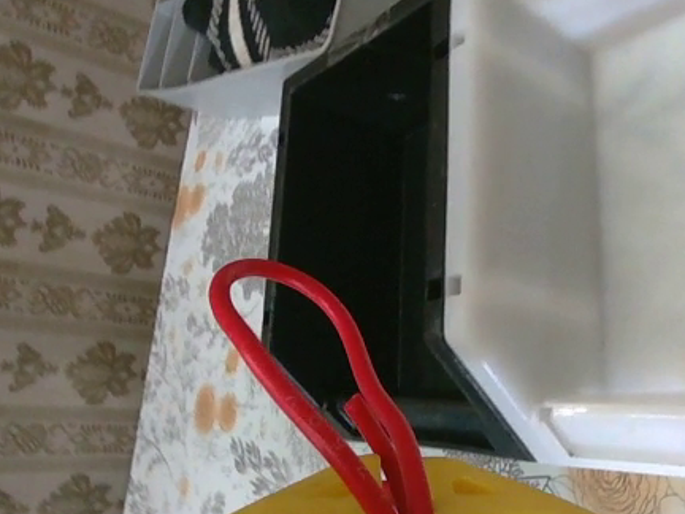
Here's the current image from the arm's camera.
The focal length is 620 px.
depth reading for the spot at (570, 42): 25.0cm.
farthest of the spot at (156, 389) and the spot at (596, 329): The spot at (156, 389).
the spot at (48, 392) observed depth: 65.6cm.
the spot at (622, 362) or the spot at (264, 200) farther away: The spot at (264, 200).
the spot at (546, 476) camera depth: 24.6cm.
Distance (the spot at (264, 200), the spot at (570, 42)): 29.0cm.
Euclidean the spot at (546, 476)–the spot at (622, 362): 5.9cm.
